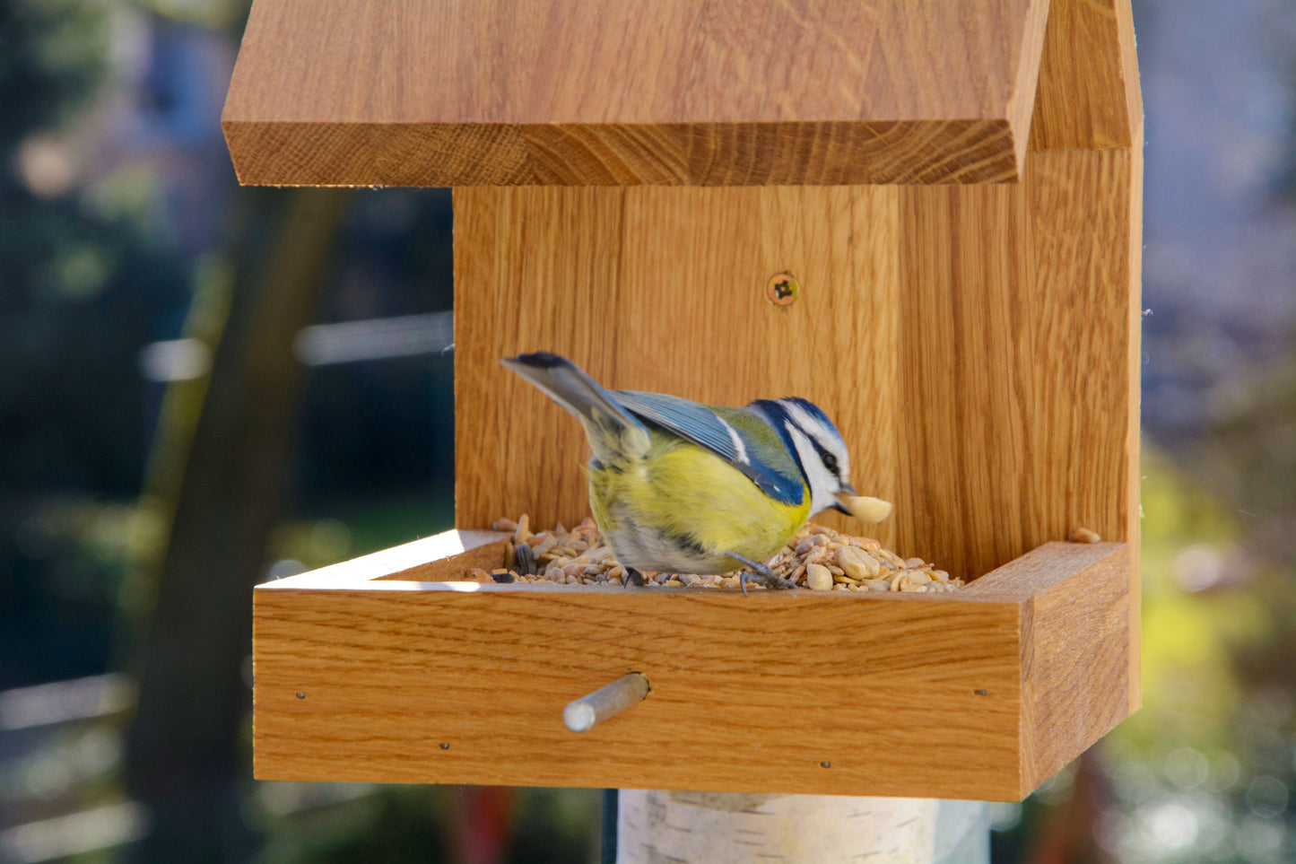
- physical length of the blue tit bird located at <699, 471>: 4 inches
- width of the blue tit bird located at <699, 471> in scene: 2 inches
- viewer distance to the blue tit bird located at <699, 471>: 23 inches
